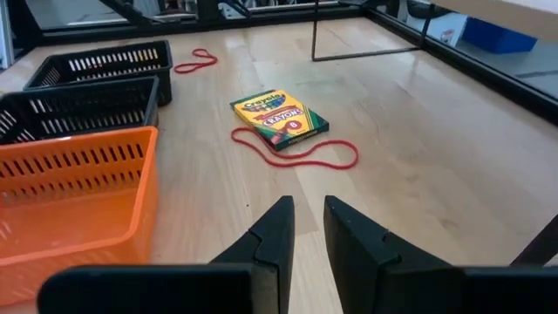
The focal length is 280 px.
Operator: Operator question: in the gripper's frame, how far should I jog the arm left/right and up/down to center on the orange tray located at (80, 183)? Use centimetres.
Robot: 18.5 cm left, then 5.1 cm down
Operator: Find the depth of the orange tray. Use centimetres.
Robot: About 24.4 cm
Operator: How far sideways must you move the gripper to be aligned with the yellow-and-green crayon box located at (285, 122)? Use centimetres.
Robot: 0.5 cm left
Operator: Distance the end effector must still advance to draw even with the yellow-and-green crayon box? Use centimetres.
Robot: About 21.1 cm
